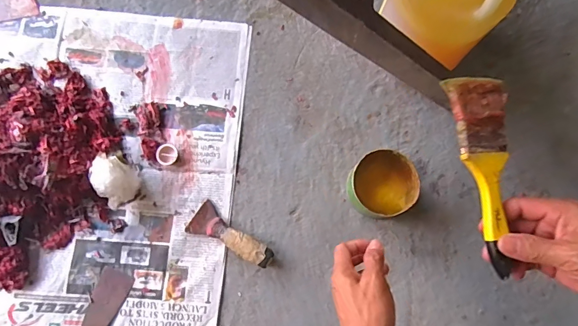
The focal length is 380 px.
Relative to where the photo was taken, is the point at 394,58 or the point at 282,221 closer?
the point at 394,58

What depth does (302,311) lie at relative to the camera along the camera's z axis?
0.586 m

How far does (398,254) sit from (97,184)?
1.541 feet

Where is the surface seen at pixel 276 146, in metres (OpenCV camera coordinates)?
(-0.021, -0.027, 0.639)

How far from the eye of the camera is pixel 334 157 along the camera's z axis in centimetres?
63.7

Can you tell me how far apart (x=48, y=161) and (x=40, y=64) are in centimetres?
20.4

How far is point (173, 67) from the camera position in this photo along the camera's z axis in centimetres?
66.4

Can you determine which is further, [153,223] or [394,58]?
[153,223]

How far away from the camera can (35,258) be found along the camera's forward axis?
0.589 meters

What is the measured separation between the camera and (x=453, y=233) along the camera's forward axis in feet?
2.010

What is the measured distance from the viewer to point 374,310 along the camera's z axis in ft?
1.248

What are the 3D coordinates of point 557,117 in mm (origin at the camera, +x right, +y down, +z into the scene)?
(451, -76, 637)

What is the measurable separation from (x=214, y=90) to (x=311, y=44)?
19.0 cm

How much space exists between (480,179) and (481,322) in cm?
33.1

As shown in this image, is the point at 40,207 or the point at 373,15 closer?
the point at 373,15

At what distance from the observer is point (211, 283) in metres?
0.592

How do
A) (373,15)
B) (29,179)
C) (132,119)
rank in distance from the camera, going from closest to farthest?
(373,15), (29,179), (132,119)

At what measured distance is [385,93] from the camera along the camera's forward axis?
0.662 meters

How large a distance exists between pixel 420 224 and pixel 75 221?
1.802 ft

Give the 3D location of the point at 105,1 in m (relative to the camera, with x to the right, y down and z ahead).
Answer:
(-0.329, -0.289, 0.689)

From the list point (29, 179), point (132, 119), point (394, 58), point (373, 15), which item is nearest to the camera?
point (373, 15)

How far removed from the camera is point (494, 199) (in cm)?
36.6

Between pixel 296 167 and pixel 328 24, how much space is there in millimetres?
261
